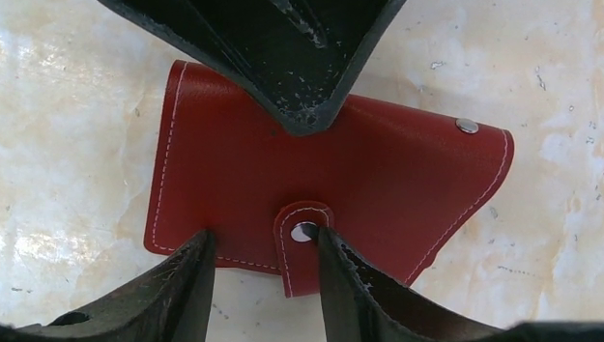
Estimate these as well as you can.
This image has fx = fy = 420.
[request] Is the spot at pixel 493,55 farther from the camera than the spot at pixel 448,183, or is it the other way around?
[reply] the spot at pixel 493,55
[request] Is the spot at pixel 253,25 farther from the camera than the spot at pixel 532,45, or is it the other way around?
[reply] the spot at pixel 532,45
[request] Is the spot at pixel 223,125 farther from the camera than the spot at pixel 585,121, or is it the other way around?
[reply] the spot at pixel 585,121
